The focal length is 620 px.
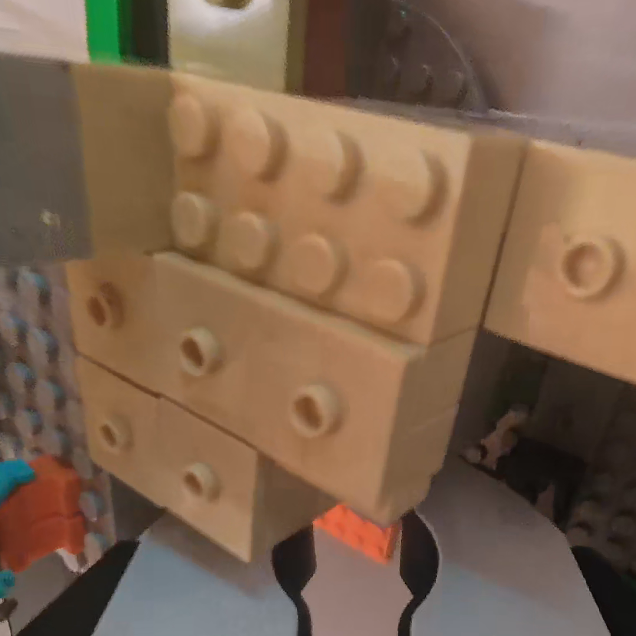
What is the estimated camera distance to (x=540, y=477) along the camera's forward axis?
5.35 inches

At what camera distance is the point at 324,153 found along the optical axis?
55mm

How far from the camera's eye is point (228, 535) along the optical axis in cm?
7.1

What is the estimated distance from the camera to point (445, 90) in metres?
0.14

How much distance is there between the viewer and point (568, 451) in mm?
136

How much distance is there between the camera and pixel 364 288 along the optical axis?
0.06 m

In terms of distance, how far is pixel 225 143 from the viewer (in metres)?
0.06

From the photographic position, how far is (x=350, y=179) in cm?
5.5

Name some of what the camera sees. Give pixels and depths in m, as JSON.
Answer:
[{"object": "tan bricks", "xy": [288, 306], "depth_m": 0.058}]
